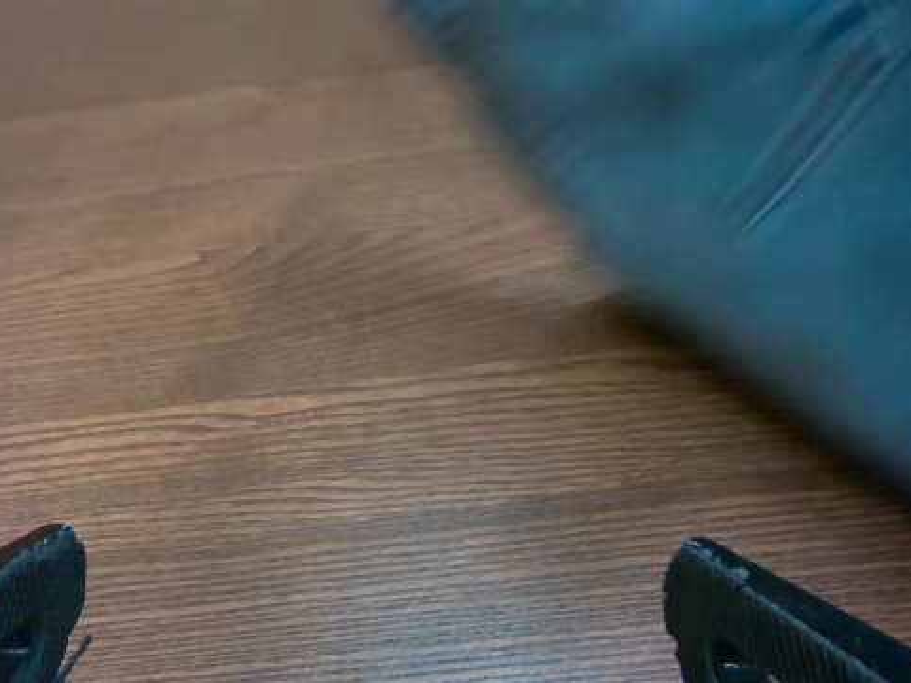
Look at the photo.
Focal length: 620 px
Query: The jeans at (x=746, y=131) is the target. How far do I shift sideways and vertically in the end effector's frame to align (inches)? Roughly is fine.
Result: right: 5in, then up: 2in
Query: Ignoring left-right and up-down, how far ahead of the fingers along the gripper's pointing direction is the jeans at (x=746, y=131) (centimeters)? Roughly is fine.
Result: 14cm
